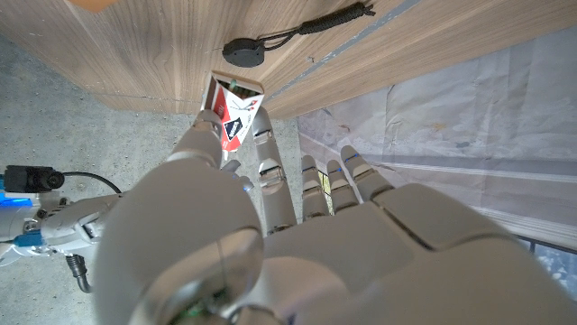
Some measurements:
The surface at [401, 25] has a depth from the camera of 0.282m.
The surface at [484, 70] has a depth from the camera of 0.376m.
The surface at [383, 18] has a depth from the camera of 0.266m.
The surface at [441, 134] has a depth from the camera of 0.438m.
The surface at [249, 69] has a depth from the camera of 0.412m.
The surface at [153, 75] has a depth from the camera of 0.433m.
